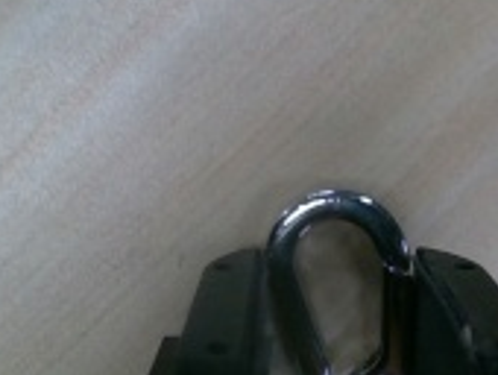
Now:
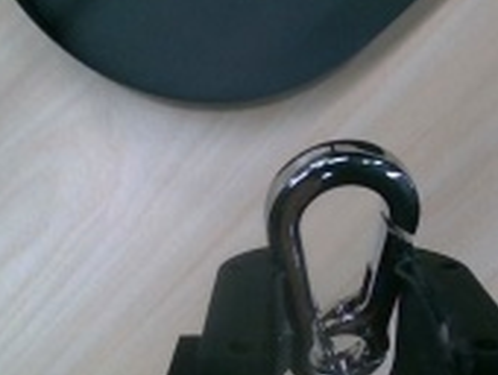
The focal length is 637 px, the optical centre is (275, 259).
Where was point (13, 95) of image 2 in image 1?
out of view
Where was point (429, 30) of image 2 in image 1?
out of view
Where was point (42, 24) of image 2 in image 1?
out of view
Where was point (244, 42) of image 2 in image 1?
out of view
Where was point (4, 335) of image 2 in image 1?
out of view
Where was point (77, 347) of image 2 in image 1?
out of view
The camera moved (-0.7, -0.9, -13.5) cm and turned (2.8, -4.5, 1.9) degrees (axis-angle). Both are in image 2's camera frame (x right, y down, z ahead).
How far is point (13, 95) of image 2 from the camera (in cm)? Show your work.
In image 1: out of view, so can't triangulate
Depth ≈ 22.8 cm
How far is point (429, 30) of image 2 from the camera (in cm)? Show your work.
In image 1: out of view, so can't triangulate
Depth ≈ 23.2 cm
